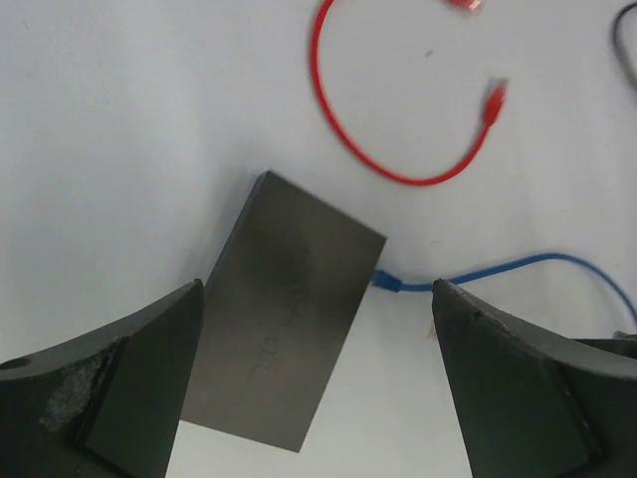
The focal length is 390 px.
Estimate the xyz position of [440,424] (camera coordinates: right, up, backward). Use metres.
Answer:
(0.103, -0.158, -0.335)

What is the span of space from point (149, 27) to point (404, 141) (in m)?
0.20

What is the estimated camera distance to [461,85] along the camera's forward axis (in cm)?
34.5

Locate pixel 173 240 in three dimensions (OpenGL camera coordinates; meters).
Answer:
(-0.094, 0.001, -0.246)

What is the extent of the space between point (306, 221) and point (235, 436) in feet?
0.50

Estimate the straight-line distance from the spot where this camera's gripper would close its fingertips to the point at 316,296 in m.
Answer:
0.11

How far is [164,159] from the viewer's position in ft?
0.80

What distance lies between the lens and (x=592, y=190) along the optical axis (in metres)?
0.42

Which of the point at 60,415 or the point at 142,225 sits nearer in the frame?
the point at 60,415

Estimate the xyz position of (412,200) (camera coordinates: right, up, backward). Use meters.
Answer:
(0.075, 0.035, -0.324)

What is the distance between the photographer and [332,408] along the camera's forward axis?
293 mm

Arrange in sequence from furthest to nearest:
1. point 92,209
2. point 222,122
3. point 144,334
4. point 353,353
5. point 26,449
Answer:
point 353,353 → point 222,122 → point 92,209 → point 144,334 → point 26,449

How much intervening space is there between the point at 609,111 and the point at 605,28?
3.59 inches

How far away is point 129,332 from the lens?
0.09 meters

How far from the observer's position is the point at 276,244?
0.25 meters

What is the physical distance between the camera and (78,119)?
0.737ft

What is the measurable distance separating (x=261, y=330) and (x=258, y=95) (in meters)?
0.16

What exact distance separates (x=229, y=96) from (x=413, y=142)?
15.3 cm

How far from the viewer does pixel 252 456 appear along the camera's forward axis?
267mm

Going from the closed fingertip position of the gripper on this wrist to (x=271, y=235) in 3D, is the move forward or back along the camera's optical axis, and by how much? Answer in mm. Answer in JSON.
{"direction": "forward", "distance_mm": 99}

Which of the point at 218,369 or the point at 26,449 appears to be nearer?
the point at 26,449

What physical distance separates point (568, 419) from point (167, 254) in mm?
228

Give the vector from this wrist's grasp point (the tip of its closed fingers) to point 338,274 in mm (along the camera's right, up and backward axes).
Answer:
(14, -4, -119)

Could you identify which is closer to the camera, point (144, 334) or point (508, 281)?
point (144, 334)

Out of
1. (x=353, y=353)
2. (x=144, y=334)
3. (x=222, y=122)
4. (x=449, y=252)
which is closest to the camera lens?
(x=144, y=334)

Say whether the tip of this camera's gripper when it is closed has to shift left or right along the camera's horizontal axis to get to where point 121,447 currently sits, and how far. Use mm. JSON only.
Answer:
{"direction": "left", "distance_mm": 44}

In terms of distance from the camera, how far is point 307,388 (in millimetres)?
258
